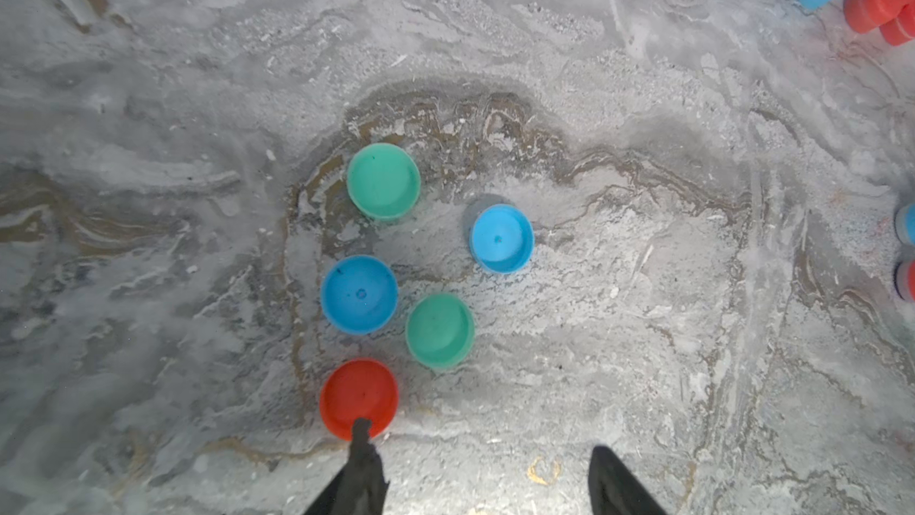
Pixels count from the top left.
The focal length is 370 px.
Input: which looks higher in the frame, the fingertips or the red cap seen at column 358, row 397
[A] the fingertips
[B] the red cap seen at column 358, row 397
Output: B
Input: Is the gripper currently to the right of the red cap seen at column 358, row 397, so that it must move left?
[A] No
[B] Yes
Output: B
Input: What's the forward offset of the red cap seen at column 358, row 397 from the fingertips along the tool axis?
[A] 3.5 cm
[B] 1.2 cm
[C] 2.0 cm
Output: A
